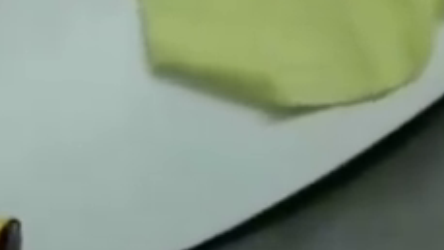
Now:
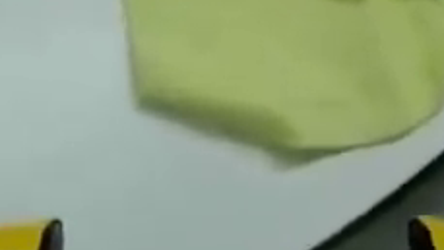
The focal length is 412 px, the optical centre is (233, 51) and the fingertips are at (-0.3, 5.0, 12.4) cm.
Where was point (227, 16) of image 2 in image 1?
[224, 0]
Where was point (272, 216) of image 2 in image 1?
[264, 163]
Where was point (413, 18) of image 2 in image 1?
out of view
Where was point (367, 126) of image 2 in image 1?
[349, 88]
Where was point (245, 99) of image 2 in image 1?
[240, 67]
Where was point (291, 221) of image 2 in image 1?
[281, 168]
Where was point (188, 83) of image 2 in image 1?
[193, 57]
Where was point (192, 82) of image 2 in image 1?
[197, 56]
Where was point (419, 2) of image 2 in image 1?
out of view
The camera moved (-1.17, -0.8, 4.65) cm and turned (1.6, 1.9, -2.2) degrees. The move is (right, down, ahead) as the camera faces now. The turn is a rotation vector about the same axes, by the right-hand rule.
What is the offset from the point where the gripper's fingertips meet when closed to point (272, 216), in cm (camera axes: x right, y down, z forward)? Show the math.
In image 1: (264, 163)
Lens distortion: too large to triangulate
Depth ≈ 20.1 cm
Right of the camera ≈ 2.0 cm
Down from the camera ≈ 8.5 cm
From the fingertips = (right, down, depth) − fingertips = (2.0, 8.5, 20.1) − (-0.3, 5.0, 12.4) = (2.3, 3.5, 7.7) cm
Would closing now pinch that exact spot? no
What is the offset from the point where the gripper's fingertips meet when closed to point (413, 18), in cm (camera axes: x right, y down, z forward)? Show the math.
In image 1: out of view, so can't triangulate
Depth ≈ 30.3 cm
Right of the camera ≈ 14.3 cm
Down from the camera ≈ -2.6 cm
From the fingertips = (right, down, depth) − fingertips = (14.3, -2.6, 30.3) − (-0.3, 5.0, 12.4) = (14.6, -7.6, 17.9) cm
Would closing now pinch that exact spot? no
